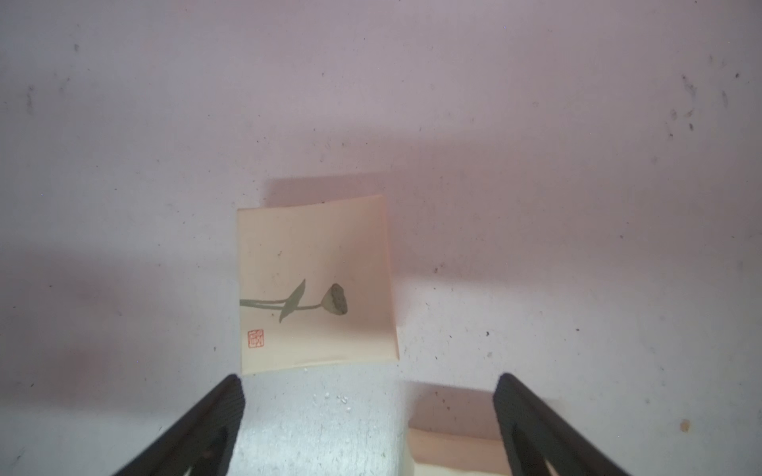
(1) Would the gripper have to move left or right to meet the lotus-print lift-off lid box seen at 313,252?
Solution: From what I can see, left.
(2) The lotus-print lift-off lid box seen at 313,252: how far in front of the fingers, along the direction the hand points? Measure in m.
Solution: Estimated 0.07 m.
